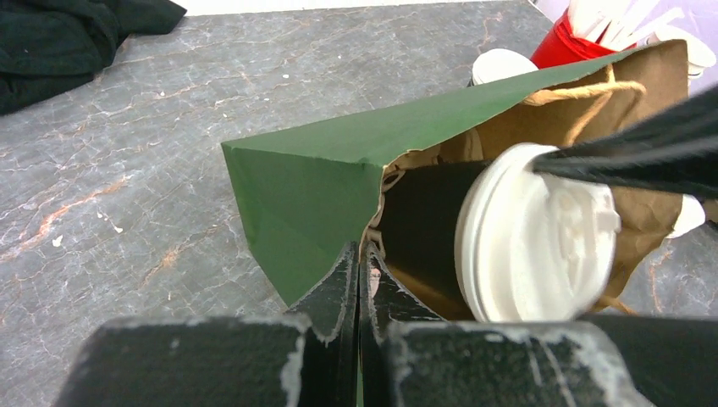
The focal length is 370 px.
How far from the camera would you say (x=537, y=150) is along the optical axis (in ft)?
0.502

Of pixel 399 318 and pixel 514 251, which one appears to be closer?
pixel 399 318

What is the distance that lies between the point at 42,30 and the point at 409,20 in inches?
20.72

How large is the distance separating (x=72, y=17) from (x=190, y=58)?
12.5cm

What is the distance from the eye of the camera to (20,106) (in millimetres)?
384

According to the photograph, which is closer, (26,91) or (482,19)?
(26,91)

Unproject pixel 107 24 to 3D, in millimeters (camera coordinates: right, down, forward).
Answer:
(-299, -210, 422)

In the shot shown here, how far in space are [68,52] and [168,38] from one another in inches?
4.99

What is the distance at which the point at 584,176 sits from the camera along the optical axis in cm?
12.3

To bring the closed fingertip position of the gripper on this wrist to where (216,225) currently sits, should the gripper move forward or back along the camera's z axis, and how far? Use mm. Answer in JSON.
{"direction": "forward", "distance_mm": 221}

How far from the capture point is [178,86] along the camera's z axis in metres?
0.454

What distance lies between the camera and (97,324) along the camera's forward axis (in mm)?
301

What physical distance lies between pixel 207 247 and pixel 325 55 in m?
0.344

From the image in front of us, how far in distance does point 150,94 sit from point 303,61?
0.687 feet

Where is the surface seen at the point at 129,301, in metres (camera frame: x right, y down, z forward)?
(-0.204, 0.084, 0.315)

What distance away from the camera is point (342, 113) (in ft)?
1.627

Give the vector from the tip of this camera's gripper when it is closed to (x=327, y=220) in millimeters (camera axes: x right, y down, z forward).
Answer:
(-13, -12, 1)

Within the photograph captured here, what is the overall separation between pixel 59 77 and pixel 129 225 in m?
0.201

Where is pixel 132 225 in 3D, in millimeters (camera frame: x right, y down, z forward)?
(-224, 20, 350)

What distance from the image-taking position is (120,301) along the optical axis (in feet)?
1.029

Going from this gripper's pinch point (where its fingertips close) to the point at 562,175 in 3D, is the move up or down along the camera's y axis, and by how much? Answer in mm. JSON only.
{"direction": "up", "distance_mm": 29}

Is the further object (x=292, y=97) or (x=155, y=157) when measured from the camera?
(x=292, y=97)

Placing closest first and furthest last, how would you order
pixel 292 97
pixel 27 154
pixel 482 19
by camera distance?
1. pixel 27 154
2. pixel 292 97
3. pixel 482 19

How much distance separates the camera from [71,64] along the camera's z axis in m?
0.402

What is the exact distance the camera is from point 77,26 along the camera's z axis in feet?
1.321

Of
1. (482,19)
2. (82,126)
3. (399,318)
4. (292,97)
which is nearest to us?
(399,318)

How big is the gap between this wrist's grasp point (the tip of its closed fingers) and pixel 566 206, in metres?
0.090
